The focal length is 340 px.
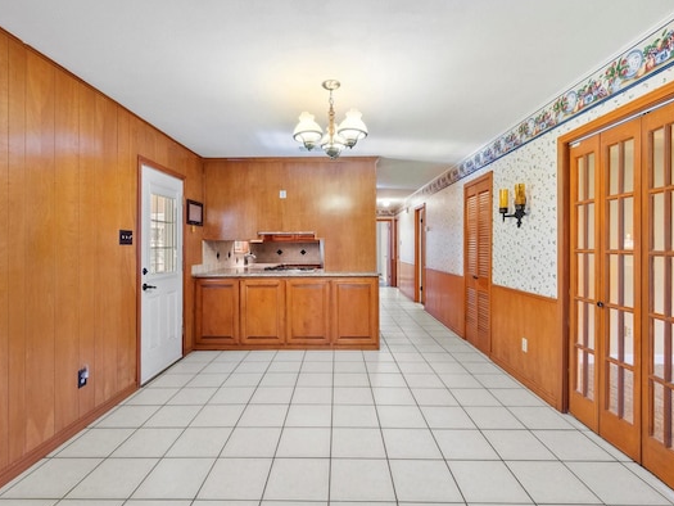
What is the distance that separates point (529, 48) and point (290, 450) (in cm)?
285

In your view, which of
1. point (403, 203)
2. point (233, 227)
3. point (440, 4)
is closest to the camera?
point (440, 4)

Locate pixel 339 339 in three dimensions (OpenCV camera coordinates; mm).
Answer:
(27, 1088, 4262)

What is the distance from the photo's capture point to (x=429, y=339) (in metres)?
4.68

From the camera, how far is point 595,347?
2.40m

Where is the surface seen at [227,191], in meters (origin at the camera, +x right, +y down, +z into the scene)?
(-1.48, -0.82, 4.54)

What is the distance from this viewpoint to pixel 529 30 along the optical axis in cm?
185

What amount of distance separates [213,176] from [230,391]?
2806mm

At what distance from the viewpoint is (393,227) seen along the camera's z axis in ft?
33.0

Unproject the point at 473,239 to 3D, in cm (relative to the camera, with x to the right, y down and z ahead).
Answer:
(176, -18, 445)

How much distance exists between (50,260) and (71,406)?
1017 mm

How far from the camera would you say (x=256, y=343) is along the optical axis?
4.25 m

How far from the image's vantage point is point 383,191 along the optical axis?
736cm

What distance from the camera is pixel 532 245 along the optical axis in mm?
3088

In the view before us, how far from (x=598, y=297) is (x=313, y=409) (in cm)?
220

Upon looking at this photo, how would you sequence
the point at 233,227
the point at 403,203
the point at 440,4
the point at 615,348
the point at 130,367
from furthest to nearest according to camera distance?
the point at 403,203 > the point at 233,227 > the point at 130,367 > the point at 615,348 > the point at 440,4

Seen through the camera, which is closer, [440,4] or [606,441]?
[440,4]

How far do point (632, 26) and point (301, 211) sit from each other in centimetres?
348

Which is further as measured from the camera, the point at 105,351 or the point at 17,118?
the point at 105,351

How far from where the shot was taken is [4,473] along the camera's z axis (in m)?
1.81

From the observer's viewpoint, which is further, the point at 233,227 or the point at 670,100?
the point at 233,227

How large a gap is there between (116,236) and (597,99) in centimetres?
369

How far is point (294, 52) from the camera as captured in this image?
2016mm
